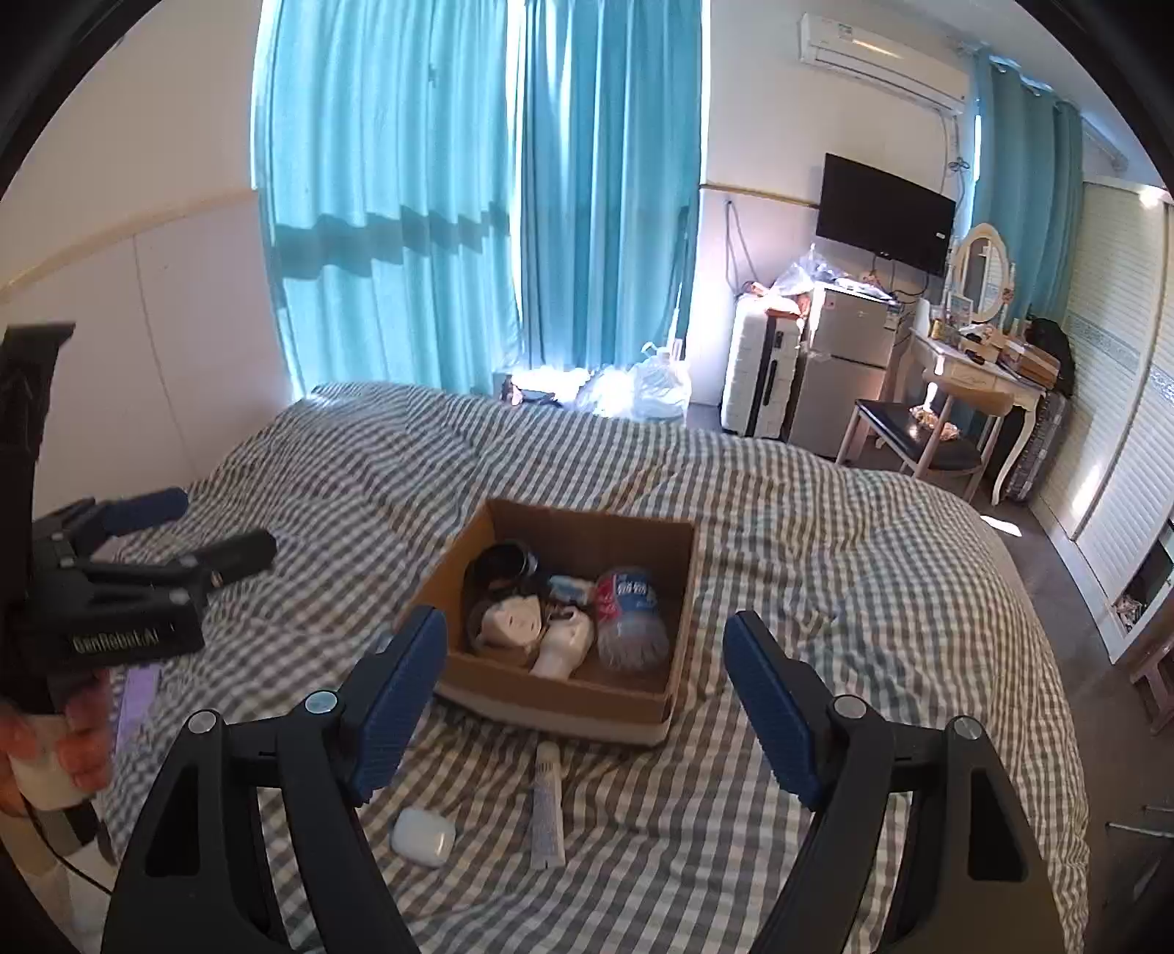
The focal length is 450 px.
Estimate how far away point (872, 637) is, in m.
0.381
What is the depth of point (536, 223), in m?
2.064
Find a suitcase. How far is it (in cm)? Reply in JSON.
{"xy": [760, 379], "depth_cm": 181.5}
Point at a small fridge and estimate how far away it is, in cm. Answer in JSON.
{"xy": [844, 368], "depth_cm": 168.9}
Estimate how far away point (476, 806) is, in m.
0.308
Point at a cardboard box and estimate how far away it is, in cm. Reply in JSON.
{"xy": [558, 698], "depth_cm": 30.1}
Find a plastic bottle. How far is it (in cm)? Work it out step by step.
Position in the image: (632, 617)
Edge pixels: (596, 624), (660, 616)
Size in the image = sqrt((660 - 596)**2 + (624 - 616)**2) = 64 px
Physical size ~ 5.7 cm
Distance from the camera = focal length * physical size / size in the image = 450 * 5.7 / 64 = 40.1 cm
